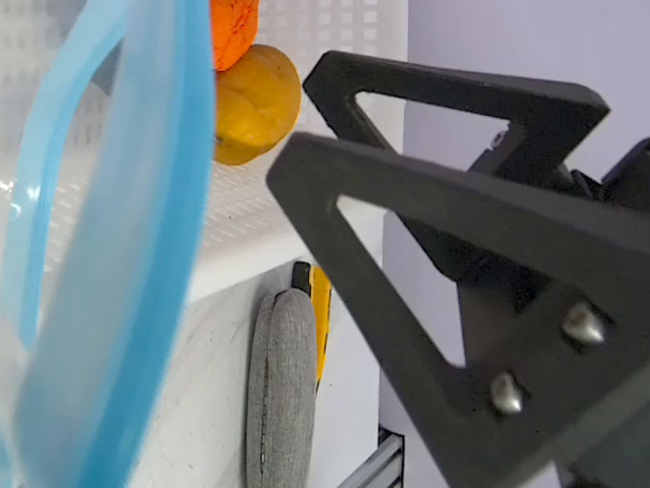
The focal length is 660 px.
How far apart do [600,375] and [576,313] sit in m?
0.01

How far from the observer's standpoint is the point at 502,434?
6.59 inches

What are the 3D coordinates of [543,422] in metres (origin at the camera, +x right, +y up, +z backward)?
(0.039, -0.031, -0.165)

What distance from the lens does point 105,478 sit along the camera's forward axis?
82mm

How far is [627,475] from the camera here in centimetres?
16.9

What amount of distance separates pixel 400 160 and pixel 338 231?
0.02 m

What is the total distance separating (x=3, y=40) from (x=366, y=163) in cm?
20.9

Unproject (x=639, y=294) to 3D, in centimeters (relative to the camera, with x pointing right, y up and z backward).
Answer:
(5.3, -0.7, -15.3)

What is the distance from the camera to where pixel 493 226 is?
0.519ft

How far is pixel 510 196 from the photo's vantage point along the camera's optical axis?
0.16 m

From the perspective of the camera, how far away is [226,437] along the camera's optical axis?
0.52 meters

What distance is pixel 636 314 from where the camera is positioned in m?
0.15

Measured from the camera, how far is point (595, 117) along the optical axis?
225mm

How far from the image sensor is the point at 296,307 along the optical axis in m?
0.54

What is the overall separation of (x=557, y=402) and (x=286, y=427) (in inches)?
15.49

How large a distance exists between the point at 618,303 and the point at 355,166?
0.168 ft

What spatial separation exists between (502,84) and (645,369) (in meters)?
0.10

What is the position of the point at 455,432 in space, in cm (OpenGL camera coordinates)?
(2.4, -3.6, -17.0)
